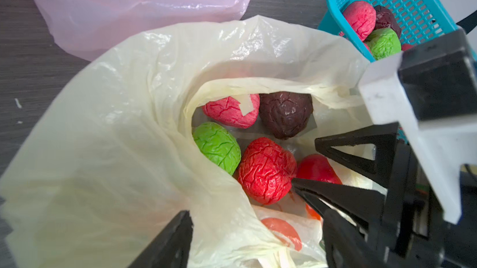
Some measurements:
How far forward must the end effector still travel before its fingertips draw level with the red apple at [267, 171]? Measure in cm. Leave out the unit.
8.4

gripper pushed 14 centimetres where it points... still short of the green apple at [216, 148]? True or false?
false

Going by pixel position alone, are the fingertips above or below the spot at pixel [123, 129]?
below

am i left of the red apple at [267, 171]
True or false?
true

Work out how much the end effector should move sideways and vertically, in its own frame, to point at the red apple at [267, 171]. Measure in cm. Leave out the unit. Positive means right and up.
1.5, -4.5

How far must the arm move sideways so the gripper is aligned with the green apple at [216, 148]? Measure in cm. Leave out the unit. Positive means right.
-3.3

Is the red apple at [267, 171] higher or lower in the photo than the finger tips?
higher

